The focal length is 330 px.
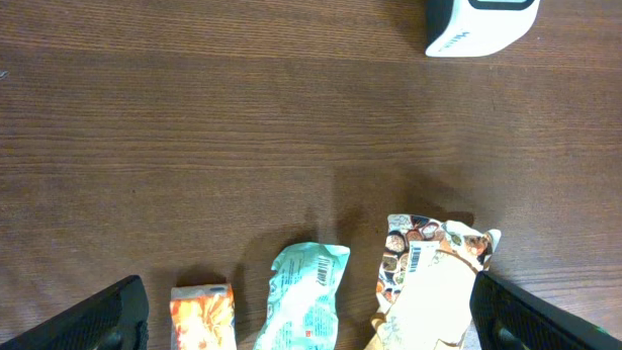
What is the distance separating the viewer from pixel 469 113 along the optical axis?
14.16 inches

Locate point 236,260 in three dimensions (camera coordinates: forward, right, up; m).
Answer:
(0.309, -0.071, -0.080)

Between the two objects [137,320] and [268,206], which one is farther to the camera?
[268,206]

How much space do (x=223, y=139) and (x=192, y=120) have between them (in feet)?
0.101

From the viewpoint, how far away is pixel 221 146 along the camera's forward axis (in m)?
0.302

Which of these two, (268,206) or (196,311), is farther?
(268,206)

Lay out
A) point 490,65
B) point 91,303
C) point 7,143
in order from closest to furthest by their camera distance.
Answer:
1. point 91,303
2. point 7,143
3. point 490,65

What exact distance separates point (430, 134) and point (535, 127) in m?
0.140

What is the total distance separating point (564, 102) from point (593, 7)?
0.397 feet

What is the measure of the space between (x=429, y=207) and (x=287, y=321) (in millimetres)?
187

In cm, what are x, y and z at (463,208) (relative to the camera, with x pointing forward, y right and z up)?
(36.3, 16.9, -3.8)

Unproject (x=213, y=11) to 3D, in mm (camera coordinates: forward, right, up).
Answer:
(296, -88, 148)

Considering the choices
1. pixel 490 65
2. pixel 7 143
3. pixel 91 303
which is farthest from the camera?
pixel 490 65

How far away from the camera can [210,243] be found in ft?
0.995

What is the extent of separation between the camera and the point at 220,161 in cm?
30.3

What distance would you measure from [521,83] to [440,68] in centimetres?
10.7

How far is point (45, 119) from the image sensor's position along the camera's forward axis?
27.0 centimetres

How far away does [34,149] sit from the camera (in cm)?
26.9

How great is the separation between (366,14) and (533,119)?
231 millimetres

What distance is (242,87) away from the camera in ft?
0.998

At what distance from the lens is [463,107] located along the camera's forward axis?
357mm

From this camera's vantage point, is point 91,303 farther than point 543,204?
No

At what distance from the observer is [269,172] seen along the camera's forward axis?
0.313 metres
